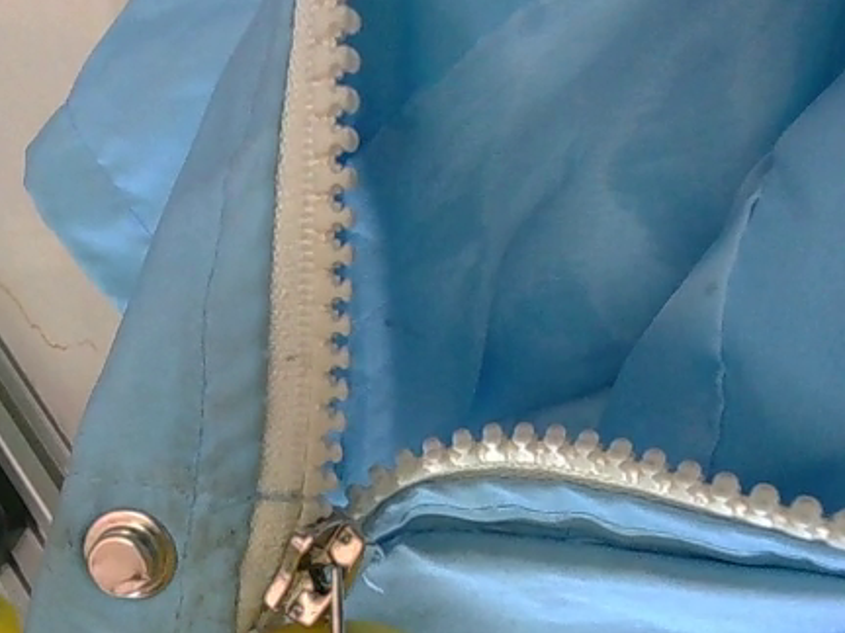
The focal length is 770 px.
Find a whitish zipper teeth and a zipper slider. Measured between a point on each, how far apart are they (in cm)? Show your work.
Whitish zipper teeth: at (311, 260), depth ≈ 9.5 cm
Zipper slider: at (321, 561), depth ≈ 8.7 cm
Offset across the image ≈ 3.5 cm
Depth offset = 9.5 − 8.7 = 0.8 cm
Distance = √(offset across the image² + depth offset²) = √(3.5² + 0.8²) = 3.6 cm
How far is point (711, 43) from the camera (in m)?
0.131
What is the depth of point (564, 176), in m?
0.144
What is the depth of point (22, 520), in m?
0.314
